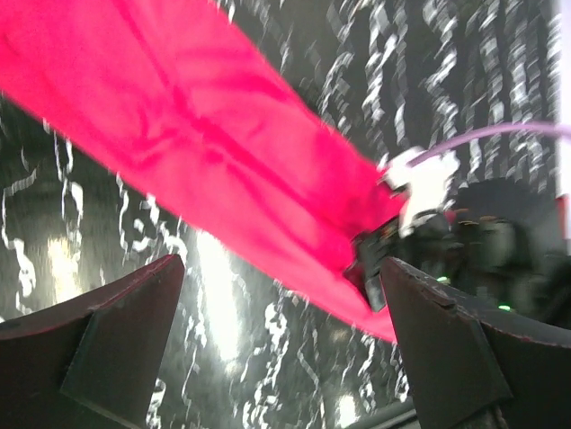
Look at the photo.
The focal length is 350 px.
Question: Which of the two, the spot at pixel column 210, row 219 or the spot at pixel column 335, row 239, is further from the camera? Return JSON.
Answer: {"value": "spot at pixel column 335, row 239"}

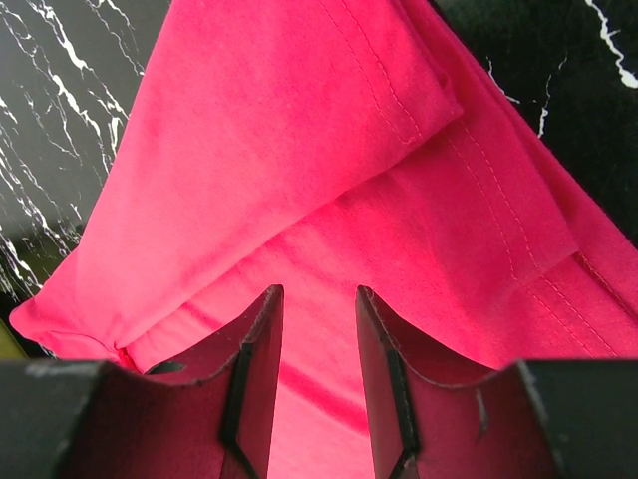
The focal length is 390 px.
Question: Which of the two, the spot at pixel column 347, row 357 or the spot at pixel column 319, row 444, is further from the camera? Return JSON.
Answer: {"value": "spot at pixel column 319, row 444"}

